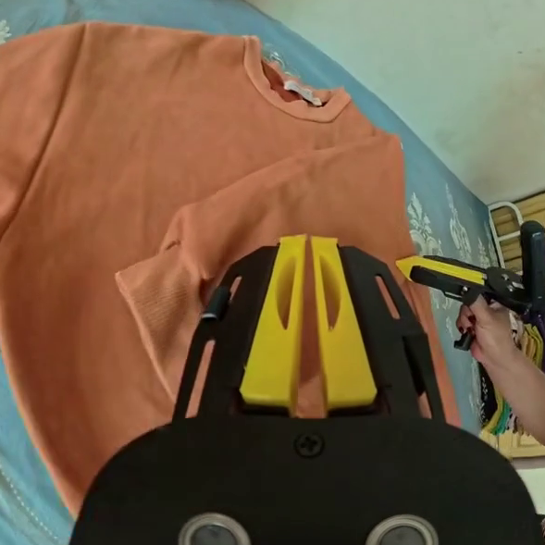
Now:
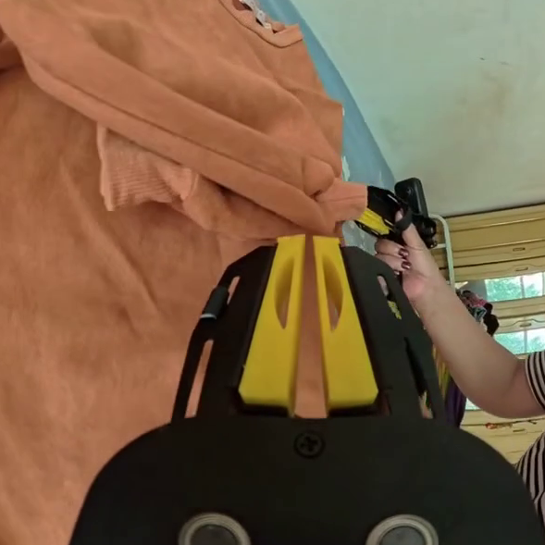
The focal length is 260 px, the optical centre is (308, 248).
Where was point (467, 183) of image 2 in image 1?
[532, 166]
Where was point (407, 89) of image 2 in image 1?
[454, 98]
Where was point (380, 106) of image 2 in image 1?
[433, 121]
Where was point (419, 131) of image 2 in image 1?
[475, 133]
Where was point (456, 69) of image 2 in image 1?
[497, 67]
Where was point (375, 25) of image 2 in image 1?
[409, 50]
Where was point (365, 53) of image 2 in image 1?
[406, 78]
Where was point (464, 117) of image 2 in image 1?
[515, 109]
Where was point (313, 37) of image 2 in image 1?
[354, 80]
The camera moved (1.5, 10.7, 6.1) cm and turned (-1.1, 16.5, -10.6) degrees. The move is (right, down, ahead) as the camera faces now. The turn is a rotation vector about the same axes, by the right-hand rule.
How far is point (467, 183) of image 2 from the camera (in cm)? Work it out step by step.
In image 1: (532, 166)
Lens distortion: too large to triangulate
Estimated depth ≈ 136.6 cm
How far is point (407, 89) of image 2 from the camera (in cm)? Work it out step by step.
In image 1: (454, 98)
Lens distortion: too large to triangulate
Estimated depth ≈ 74.8 cm
